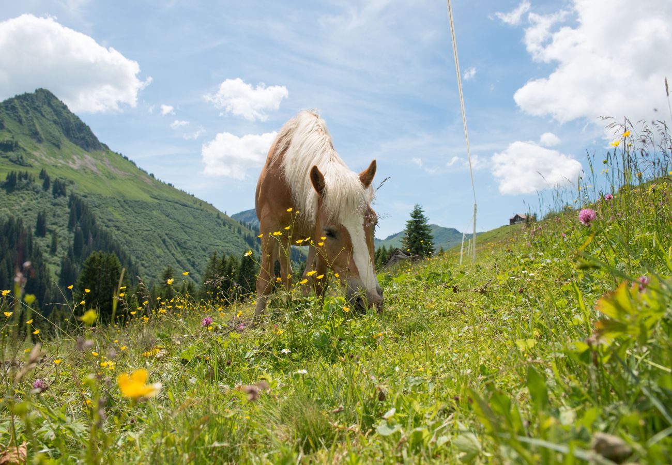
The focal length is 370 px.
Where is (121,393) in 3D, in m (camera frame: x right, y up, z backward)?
(-1.51, -1.13, -2.57)

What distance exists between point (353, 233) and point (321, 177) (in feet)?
3.17

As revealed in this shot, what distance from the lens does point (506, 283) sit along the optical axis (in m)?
4.32

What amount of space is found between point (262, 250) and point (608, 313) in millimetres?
5227

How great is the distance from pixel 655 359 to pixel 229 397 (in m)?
2.20

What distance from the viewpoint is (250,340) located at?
11.5 feet

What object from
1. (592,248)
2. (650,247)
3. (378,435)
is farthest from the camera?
(592,248)

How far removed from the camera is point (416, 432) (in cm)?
158

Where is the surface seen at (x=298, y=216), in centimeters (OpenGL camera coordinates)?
(-59, 26, -578)

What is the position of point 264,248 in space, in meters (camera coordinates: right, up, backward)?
(-1.15, -0.26, -5.91)

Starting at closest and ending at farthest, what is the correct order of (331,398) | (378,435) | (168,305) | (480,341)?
(378,435) → (331,398) → (480,341) → (168,305)

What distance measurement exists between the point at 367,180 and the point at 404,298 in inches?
71.9

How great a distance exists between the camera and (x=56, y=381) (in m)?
3.29

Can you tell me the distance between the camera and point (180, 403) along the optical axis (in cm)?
232

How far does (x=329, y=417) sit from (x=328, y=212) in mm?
3248

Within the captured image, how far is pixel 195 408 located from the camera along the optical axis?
194 cm

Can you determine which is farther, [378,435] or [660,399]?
[378,435]

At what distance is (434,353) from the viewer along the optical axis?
2643 mm

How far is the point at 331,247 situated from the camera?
15.9 feet

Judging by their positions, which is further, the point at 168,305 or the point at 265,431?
the point at 168,305

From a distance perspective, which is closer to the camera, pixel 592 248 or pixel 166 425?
pixel 166 425

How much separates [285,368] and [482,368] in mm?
1585

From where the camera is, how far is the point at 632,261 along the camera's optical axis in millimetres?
2953
